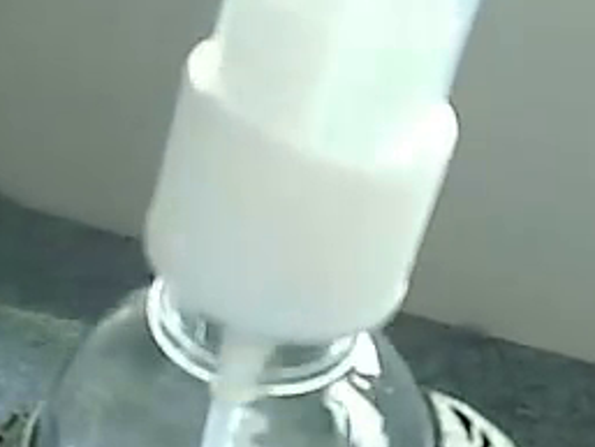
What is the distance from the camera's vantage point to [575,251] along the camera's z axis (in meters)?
0.50

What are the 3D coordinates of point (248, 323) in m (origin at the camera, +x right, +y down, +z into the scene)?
(-0.005, 0.010, 0.100)

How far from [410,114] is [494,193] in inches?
16.86

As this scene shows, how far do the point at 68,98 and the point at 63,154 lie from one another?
39mm

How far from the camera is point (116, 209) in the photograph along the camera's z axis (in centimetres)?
65.6

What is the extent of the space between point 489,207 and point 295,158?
1.419ft

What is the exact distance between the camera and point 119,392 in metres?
0.11

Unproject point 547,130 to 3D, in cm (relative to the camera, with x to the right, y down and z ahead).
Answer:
(11.4, -4.2, 48.8)

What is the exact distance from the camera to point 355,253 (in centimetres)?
9.7

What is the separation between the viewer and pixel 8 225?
0.68m

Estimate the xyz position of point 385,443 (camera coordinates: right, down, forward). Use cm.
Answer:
(0.9, 2.3, 10.9)

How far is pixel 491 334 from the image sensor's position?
53.0 cm

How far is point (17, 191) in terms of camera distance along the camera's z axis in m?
0.71

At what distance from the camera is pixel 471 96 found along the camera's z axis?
1.659ft

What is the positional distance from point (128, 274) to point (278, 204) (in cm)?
51.4

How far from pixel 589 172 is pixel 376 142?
0.41 meters

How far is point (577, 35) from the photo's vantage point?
0.47m
